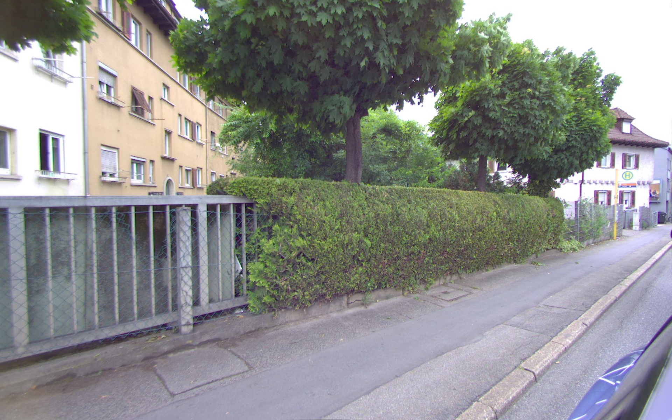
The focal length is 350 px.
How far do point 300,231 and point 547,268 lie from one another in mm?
6491

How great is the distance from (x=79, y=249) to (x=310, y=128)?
2.96 m

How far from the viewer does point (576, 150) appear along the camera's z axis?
9566 millimetres

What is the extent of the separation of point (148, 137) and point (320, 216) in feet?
51.2

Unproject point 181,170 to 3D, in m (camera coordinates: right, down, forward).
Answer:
(-8.98, -2.05, 20.84)

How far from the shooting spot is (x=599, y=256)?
10.2 m

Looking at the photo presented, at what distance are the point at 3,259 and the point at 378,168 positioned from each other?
9.83m

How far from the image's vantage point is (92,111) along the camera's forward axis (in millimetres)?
12358

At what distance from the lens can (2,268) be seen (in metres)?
2.50

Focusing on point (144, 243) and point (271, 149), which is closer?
point (144, 243)

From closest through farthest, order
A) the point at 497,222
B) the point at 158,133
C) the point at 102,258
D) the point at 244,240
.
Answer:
the point at 102,258, the point at 244,240, the point at 497,222, the point at 158,133

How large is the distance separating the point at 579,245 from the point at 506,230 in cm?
622

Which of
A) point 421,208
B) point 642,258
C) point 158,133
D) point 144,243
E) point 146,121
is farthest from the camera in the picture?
point 158,133

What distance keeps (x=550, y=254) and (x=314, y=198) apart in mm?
8948

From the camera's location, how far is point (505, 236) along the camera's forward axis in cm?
746

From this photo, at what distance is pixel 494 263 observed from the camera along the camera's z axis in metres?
7.43

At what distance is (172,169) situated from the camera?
19377mm

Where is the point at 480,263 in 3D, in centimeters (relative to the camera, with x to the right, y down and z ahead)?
(296, 110, 691)

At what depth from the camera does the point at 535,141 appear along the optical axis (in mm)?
7706

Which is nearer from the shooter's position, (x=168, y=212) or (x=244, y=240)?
(x=168, y=212)

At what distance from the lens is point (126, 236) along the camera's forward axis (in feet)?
9.82

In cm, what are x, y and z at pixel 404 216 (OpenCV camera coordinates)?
(105, 14, 499)
